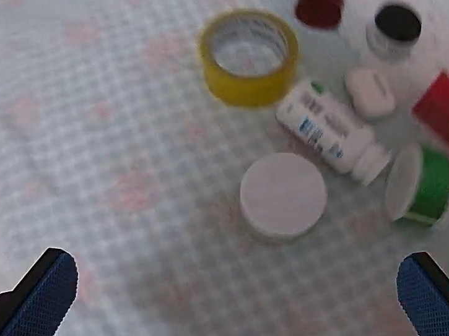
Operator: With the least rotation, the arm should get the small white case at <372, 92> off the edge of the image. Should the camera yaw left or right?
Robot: left
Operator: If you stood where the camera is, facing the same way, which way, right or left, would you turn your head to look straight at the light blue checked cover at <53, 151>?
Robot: left
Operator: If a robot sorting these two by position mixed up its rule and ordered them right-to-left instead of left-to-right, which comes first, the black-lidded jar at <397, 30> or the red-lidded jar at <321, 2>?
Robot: the black-lidded jar
